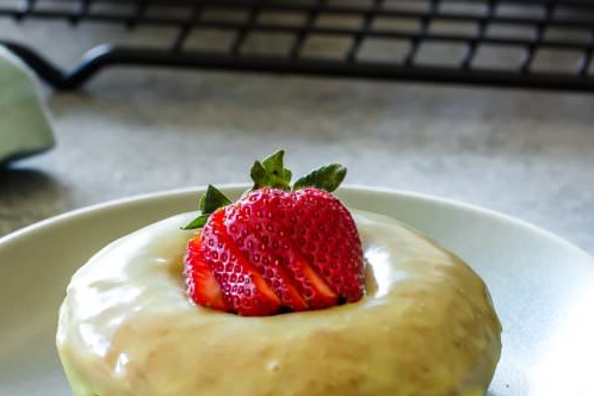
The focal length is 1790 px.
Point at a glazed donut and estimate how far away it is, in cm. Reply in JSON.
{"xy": [279, 359], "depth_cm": 35.7}
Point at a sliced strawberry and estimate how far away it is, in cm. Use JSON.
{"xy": [282, 243], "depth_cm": 38.0}
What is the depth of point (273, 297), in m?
0.377
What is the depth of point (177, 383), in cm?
35.9
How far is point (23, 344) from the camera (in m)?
0.422
